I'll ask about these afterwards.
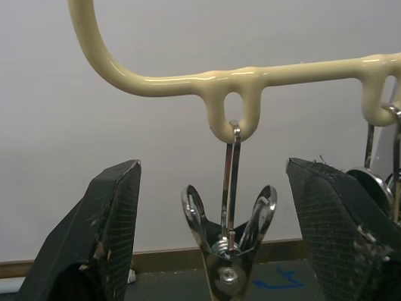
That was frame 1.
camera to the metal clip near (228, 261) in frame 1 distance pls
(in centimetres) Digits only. 11.4
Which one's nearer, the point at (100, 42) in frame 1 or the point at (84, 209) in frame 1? point at (84, 209) in frame 1
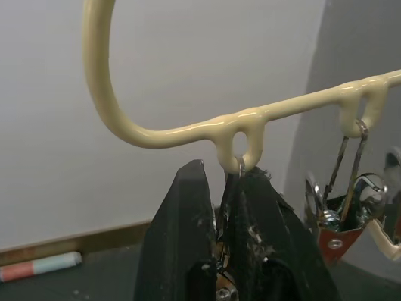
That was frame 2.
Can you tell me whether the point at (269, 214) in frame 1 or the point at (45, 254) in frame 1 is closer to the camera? point at (45, 254) in frame 1
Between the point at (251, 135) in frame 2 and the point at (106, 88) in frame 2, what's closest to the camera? point at (106, 88) in frame 2
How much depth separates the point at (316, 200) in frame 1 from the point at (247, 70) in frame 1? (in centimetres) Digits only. 2.1
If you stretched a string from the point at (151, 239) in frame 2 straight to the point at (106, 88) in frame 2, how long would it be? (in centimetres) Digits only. 3.5
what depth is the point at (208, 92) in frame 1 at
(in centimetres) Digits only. 10.3
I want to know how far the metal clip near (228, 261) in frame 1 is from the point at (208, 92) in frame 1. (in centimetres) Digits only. 6.4
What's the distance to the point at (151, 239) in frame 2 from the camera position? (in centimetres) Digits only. 6.6
